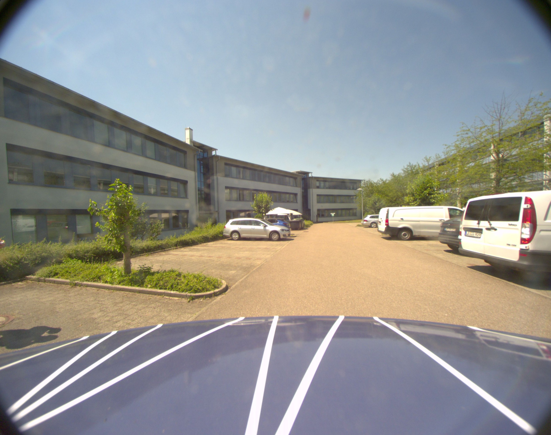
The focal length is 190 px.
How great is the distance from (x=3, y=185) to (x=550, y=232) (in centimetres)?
1903

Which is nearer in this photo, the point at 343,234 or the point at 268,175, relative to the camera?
the point at 343,234

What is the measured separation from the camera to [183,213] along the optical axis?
67.4ft

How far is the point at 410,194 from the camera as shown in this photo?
13.1m

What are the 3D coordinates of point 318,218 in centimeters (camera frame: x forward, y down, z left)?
(4297, -23, -936)

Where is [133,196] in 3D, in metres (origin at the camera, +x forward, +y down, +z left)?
(15.35, -1.85, 11.37)

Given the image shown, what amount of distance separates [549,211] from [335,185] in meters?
43.2

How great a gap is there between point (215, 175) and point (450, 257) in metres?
24.0

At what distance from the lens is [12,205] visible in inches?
376

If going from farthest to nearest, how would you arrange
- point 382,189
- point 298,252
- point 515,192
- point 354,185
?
1. point 354,185
2. point 382,189
3. point 515,192
4. point 298,252

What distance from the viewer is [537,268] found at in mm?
3443

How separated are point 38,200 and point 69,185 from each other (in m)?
1.71

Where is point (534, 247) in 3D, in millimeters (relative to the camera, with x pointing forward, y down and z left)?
(3413, 483, -4556)

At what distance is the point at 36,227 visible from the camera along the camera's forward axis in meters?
22.7

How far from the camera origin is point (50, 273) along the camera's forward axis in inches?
191

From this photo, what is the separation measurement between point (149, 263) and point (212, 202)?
1921 centimetres

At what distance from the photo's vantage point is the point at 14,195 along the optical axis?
9.66m

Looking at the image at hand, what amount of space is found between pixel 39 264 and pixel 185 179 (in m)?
16.9

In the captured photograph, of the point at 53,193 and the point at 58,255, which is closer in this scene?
the point at 58,255

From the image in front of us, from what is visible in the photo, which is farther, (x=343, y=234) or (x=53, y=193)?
(x=343, y=234)

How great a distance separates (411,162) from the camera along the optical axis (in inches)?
1133

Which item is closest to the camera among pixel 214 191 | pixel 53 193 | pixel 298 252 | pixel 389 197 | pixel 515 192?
pixel 298 252

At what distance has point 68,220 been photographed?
1171 centimetres
